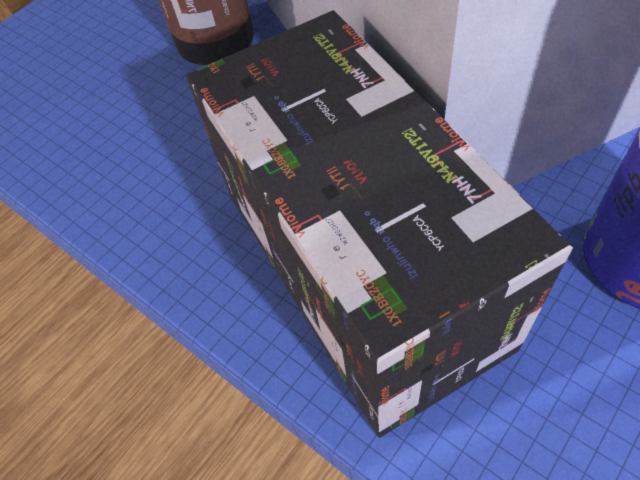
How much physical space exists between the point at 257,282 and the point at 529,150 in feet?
0.42

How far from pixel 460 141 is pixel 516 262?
4.5cm

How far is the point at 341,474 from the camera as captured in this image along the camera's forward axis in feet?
3.39

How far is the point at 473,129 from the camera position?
211 millimetres

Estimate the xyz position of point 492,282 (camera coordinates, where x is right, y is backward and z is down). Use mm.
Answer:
(45, -151, 11)

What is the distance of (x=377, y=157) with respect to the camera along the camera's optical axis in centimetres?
17.8

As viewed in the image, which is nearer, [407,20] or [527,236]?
[527,236]

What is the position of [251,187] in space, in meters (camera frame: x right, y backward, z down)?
(-0.023, -0.193, -0.018)

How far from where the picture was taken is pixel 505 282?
150 millimetres

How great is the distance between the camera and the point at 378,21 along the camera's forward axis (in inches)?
8.45

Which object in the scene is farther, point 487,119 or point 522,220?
point 487,119

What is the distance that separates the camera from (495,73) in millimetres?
192

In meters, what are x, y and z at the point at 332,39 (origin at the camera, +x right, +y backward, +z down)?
(0.005, -0.210, -0.074)

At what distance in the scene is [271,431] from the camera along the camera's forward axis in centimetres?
108.7

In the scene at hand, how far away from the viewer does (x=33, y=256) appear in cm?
136.3

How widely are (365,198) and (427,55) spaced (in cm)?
5.8

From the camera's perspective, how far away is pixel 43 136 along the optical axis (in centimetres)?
30.6

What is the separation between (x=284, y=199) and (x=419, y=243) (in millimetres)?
43

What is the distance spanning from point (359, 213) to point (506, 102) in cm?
8.1

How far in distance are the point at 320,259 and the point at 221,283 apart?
0.10 m

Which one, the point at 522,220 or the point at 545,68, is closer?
the point at 522,220

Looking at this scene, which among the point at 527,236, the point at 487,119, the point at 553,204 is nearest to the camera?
the point at 527,236

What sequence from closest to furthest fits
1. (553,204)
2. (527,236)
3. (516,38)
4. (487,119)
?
(527,236) → (516,38) → (487,119) → (553,204)
